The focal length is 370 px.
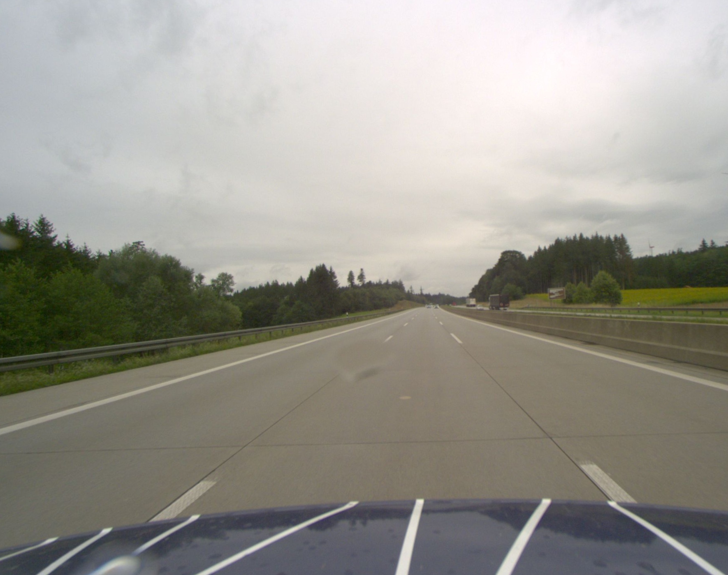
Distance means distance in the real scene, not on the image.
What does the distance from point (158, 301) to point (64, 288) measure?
41.2 feet

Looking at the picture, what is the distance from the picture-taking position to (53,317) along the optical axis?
3361cm

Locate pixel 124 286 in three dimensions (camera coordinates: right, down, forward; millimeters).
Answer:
(-26455, 137, 47375)

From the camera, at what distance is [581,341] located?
14.1 meters

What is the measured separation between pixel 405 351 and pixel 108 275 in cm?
4352

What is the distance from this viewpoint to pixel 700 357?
754 centimetres

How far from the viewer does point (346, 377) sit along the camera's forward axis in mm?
9298

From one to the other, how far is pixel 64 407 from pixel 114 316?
95.7 ft

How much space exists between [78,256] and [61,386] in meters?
76.1

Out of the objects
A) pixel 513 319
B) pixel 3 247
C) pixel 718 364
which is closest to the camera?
pixel 718 364

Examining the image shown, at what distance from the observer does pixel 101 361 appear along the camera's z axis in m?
12.1

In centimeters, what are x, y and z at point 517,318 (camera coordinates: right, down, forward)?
(1116, 220, 2536)

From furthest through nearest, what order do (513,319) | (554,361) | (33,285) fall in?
(33,285), (513,319), (554,361)

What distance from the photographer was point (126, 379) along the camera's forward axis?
11.3 m

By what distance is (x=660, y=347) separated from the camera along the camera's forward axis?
907cm

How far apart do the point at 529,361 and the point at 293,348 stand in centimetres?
1090

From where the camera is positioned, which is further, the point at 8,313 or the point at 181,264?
the point at 181,264

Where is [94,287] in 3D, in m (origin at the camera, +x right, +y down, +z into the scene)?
(-20.79, 0.20, 33.43)

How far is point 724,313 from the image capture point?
88.1ft

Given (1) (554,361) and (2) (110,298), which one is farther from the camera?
(2) (110,298)

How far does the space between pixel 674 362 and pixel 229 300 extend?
55.7m

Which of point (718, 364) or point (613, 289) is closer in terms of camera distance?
point (718, 364)

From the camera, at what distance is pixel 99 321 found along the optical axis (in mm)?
35584
